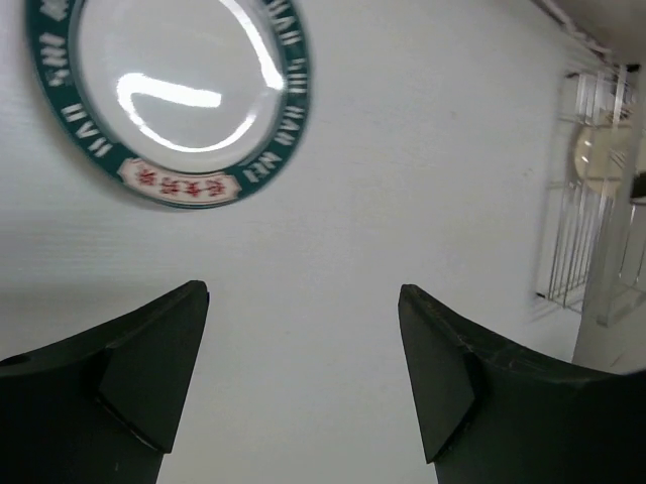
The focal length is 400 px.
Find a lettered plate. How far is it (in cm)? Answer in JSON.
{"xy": [183, 96], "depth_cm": 26.8}
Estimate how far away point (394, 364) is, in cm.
47.3
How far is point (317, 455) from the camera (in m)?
0.420
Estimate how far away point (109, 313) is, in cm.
26.7
